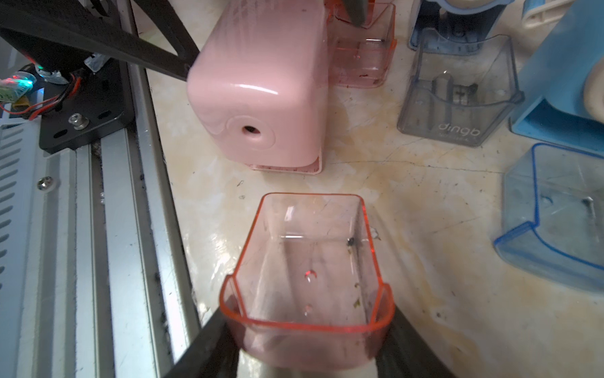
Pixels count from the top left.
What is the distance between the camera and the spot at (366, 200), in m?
0.15 m
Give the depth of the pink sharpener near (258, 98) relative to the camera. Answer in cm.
9 cm
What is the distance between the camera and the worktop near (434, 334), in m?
0.11 m
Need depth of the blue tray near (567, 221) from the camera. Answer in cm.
13 cm
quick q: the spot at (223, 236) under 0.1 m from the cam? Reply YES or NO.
NO
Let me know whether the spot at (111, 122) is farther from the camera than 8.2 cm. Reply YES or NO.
YES
